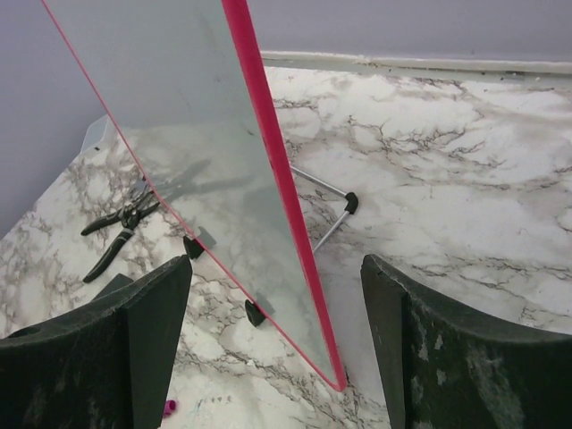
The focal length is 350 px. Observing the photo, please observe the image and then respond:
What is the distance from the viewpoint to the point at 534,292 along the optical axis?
0.27 metres

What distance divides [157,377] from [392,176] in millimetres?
326

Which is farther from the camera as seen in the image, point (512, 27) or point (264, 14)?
point (264, 14)

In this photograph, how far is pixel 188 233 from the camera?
490mm

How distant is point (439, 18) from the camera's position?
16.34 inches

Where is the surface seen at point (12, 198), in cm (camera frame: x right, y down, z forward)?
(-63.8, -4.2, 79.8)

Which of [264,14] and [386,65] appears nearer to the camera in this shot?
[386,65]

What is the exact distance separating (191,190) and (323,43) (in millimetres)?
401

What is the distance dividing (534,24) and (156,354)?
1.496 feet

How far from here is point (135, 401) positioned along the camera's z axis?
97mm

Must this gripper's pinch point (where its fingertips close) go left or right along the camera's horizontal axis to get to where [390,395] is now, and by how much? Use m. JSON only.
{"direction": "right", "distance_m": 0.037}

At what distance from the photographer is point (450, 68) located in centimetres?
43.8

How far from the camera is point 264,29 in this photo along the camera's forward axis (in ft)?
2.05

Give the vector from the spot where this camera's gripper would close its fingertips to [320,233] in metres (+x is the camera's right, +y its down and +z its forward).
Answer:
(0.040, -0.001, 0.237)

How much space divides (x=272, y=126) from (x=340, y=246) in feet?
0.86

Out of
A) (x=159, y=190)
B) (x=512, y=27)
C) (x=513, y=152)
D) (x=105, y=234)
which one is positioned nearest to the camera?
(x=513, y=152)

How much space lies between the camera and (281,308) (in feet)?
0.87

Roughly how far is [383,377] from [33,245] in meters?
0.79

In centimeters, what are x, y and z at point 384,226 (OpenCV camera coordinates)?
(9.7, 1.0, 35.4)

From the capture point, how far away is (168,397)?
1.195ft

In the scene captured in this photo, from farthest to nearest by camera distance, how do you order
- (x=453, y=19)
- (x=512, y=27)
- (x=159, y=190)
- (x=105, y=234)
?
1. (x=105, y=234)
2. (x=159, y=190)
3. (x=453, y=19)
4. (x=512, y=27)

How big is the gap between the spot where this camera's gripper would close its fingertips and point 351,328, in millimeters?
195

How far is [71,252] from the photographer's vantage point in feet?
1.99

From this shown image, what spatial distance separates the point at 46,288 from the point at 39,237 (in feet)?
0.53

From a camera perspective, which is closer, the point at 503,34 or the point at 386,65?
the point at 503,34

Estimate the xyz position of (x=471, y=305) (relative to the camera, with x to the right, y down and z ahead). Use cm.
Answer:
(14.8, 7.1, 28.1)

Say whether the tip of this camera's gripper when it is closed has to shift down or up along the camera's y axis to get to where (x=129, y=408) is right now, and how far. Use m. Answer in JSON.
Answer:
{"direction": "down", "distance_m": 0.032}
